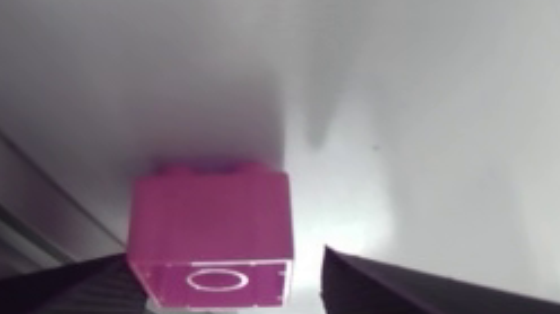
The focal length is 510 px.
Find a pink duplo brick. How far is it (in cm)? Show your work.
Pixel: (213, 236)
Endpoints: (129, 237), (292, 237)
Apparent span = 292 − 129 = 163 px
True span ≈ 3.5 cm
Distance = focal length × true span ÷ apparent span = 510 × 3.5 ÷ 163 = 11.0 cm
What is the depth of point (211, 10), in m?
0.075
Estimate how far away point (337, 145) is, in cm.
10.4
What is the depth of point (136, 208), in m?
0.109
